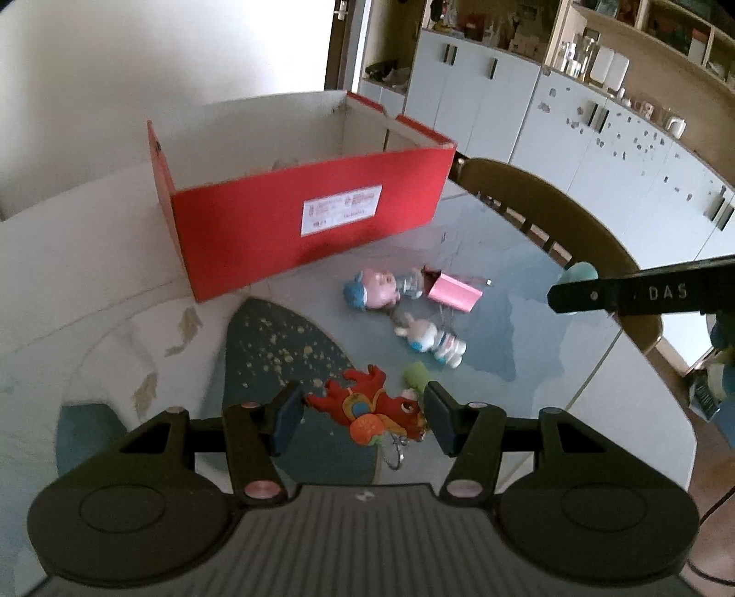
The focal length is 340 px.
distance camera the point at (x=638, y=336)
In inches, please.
14

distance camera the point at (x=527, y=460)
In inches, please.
9

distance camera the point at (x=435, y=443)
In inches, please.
9

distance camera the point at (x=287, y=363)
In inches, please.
10

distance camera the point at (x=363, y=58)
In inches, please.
97

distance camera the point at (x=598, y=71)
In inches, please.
52

